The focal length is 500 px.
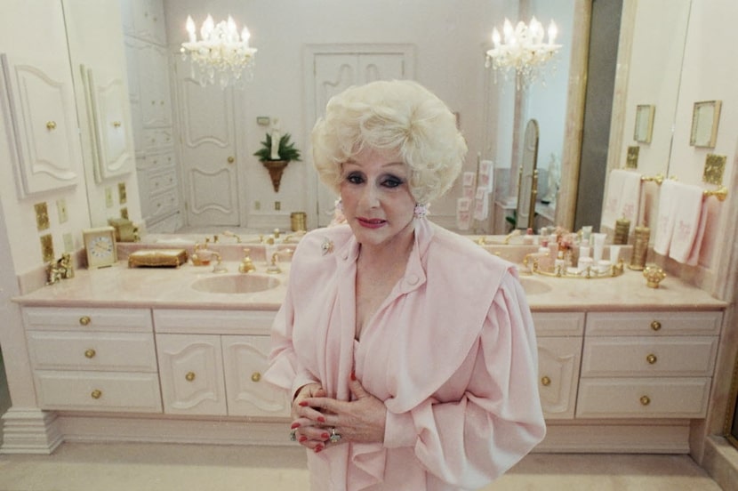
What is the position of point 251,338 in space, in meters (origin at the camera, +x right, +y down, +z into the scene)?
(-0.54, 0.42, 2.29)

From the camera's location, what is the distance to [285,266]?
9.02 feet

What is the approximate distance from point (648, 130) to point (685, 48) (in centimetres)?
40

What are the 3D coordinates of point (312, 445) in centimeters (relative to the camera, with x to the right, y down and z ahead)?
(-13, 44, 111)

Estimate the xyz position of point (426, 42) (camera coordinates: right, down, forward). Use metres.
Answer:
(0.28, -0.98, 2.41)

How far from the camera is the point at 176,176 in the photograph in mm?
2619

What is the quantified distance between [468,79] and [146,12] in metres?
1.63

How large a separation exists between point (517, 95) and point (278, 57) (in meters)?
1.20

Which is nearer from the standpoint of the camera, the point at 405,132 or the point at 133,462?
the point at 405,132

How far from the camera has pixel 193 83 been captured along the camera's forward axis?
249 centimetres

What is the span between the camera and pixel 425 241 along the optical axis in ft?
3.62

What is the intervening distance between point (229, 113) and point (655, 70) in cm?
217

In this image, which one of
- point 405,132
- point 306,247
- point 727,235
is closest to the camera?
point 405,132

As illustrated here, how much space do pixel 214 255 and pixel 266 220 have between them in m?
0.37

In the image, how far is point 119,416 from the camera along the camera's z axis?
2535mm

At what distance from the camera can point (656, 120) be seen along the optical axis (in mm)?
2564

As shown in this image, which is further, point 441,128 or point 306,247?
point 306,247

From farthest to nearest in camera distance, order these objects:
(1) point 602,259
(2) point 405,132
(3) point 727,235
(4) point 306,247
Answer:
(1) point 602,259 → (3) point 727,235 → (4) point 306,247 → (2) point 405,132

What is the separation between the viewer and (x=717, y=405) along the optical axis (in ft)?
7.52

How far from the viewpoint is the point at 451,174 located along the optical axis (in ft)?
3.52

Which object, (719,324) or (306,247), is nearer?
(306,247)

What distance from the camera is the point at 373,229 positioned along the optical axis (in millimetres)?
1046

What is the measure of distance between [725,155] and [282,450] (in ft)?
8.02
